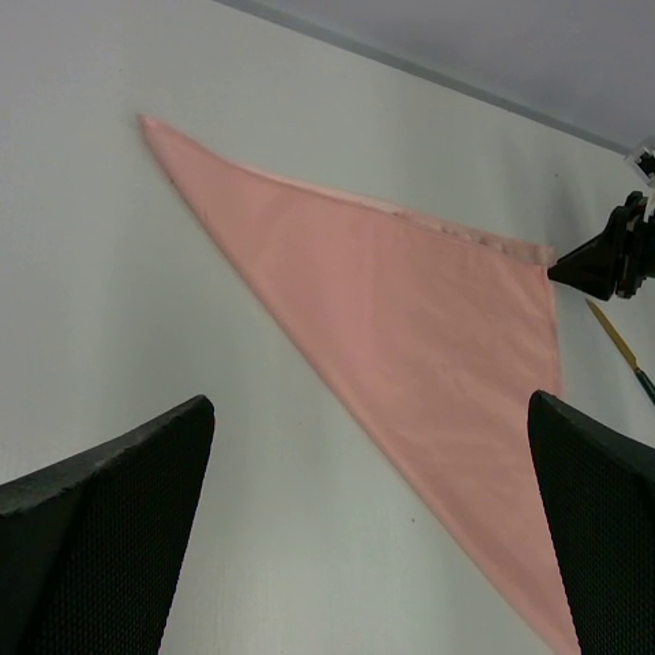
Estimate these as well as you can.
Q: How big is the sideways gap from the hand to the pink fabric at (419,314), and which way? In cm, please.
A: Right 5.1 centimetres
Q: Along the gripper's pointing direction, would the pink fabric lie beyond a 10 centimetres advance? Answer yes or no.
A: Yes
